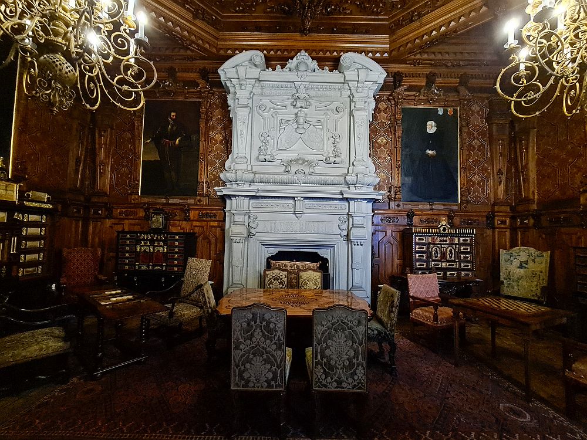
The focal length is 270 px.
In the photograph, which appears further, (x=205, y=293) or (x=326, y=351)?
(x=205, y=293)

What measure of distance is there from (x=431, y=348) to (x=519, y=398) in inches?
46.9

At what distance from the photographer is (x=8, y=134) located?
4270 millimetres

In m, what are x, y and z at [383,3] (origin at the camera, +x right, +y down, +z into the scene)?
(1.56, -3.78, 4.71)

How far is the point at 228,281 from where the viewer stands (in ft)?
17.0

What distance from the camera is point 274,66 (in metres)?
5.78

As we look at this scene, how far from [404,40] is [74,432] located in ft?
23.4

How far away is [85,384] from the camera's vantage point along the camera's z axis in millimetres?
2834

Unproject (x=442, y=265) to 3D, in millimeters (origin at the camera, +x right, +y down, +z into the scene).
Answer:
(2913, 891, 5297)

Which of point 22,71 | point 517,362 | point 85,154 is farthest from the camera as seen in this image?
point 85,154

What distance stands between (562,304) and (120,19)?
24.8 feet

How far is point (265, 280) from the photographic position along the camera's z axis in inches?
164

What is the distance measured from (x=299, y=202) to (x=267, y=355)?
3.42 meters

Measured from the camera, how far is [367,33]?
5301 mm

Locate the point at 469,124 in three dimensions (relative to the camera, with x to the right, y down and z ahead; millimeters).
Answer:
(3902, -2110, 5984)

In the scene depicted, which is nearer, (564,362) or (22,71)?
(564,362)

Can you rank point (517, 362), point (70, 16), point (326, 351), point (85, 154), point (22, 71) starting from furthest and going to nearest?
point (85, 154) > point (22, 71) > point (517, 362) > point (70, 16) > point (326, 351)

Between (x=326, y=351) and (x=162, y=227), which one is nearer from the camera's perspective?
(x=326, y=351)

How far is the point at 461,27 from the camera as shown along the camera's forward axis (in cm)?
479

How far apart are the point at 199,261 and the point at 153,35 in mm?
4526

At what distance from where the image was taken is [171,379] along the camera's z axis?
295 centimetres

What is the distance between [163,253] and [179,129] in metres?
2.75

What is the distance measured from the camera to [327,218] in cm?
526
